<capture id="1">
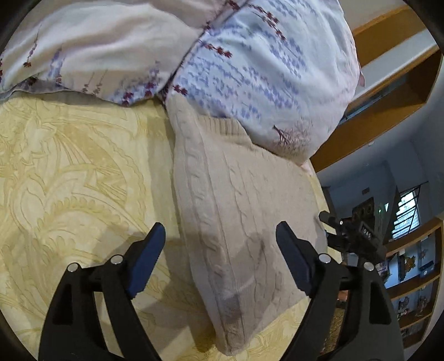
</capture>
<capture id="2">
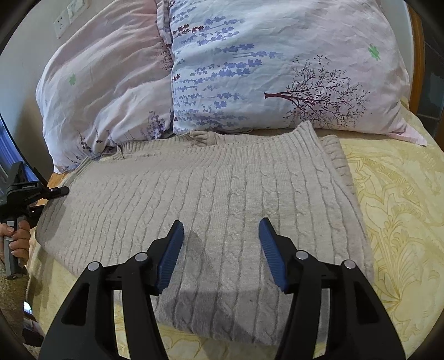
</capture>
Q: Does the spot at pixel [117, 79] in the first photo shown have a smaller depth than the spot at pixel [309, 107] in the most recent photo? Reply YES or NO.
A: YES
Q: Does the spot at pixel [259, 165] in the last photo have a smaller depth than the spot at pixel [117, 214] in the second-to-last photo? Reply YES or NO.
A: NO
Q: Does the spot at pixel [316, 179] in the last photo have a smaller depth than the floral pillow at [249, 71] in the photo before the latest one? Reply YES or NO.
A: YES
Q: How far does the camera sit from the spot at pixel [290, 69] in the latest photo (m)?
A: 0.156 metres
